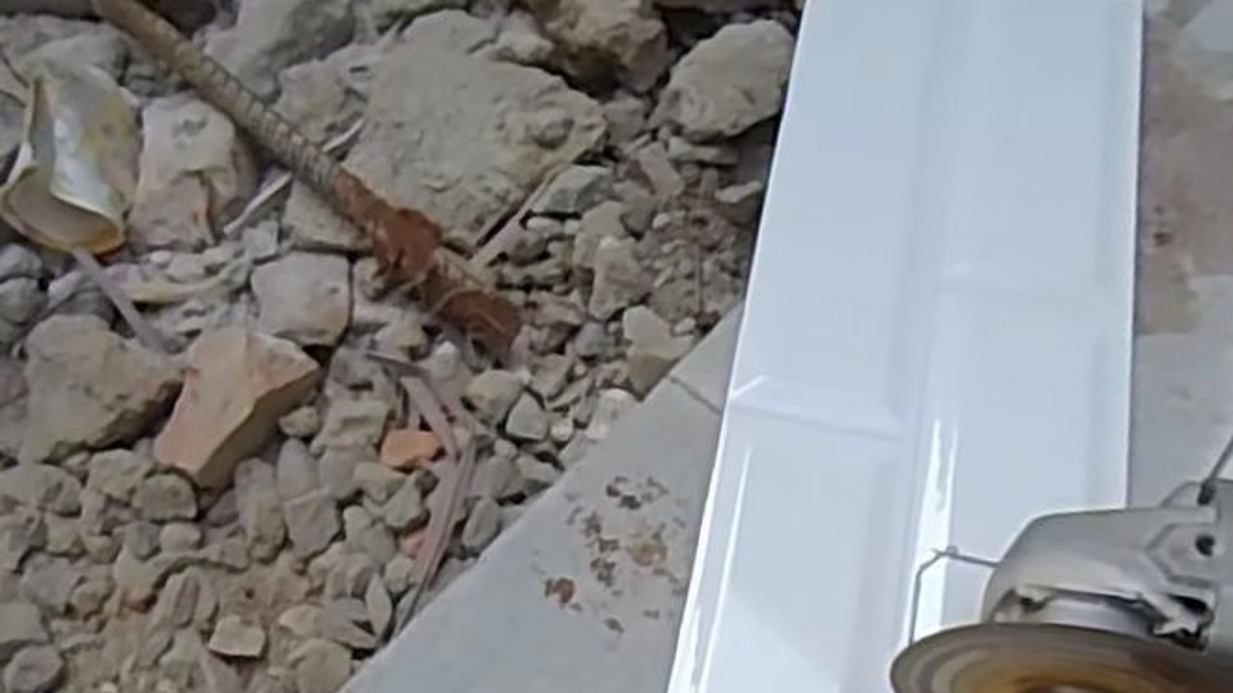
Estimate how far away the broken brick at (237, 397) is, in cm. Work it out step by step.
Opposite edges: (282, 338), (197, 486)
Physical size ≈ 7.9 cm
Size in the image = √((282 − 197)² + (486 − 338)²) = 171 px
Focal length ≈ 1210 px
Distance from the camera = focal length × physical size / size in the image = 1210 × 7.9 / 171 = 55.9 cm
